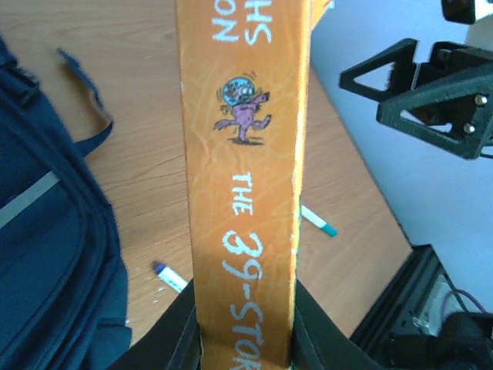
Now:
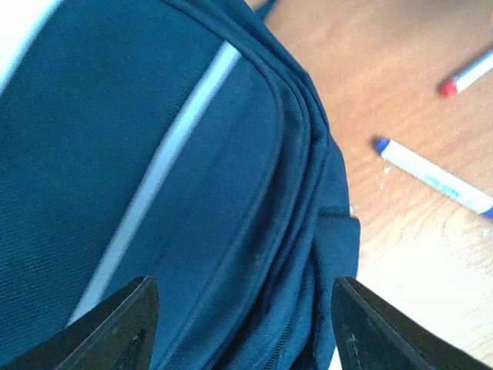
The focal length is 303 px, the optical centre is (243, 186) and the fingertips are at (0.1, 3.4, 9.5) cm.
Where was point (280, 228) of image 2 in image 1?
[59, 337]
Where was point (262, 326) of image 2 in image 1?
out of view
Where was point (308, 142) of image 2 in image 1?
[101, 262]
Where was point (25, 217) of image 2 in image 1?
out of view
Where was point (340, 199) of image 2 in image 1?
[119, 312]
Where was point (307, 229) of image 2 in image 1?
[85, 337]
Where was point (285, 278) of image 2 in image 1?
out of view
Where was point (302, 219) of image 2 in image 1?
[82, 328]
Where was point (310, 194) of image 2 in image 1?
[94, 305]
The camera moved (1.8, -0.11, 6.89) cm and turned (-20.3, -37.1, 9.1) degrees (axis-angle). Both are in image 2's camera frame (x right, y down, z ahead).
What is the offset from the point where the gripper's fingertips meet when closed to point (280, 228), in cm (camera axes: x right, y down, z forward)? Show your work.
Same point in image 1: (59, 337)
Lens distortion: small, but the parallax is too slight for a reliable depth
Estimated depth ≈ 17.7 cm
Right of the camera = (x − centre x) × depth ÷ focal length = (280 − 243) × 17.7 ÷ 303 = 2.2 cm
Down from the camera = (y − centre y) × depth ÷ focal length = (228 − 186) × 17.7 ÷ 303 = 2.5 cm
Offset = (right, down, depth) − fingertips = (2.2, 2.5, 17.7) − (0.1, 3.4, 9.5) = (2.1, -0.9, 8.2) cm
Would closing now pinch that exact spot? no
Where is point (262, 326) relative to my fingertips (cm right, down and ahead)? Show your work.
Same point in image 1: out of view, so can't triangulate
Estimated depth ≈ 17.1 cm
Right of the camera = (x − centre x) × depth ÷ focal length = (262 − 243) × 17.1 ÷ 303 = 1.1 cm
Down from the camera = (y − centre y) × depth ÷ focal length = (326 − 186) × 17.1 ÷ 303 = 7.9 cm
Offset = (right, down, depth) − fingertips = (1.1, 7.9, 17.1) − (0.1, 3.4, 9.5) = (1.0, 4.5, 7.6) cm
Would closing now pinch that exact spot? no
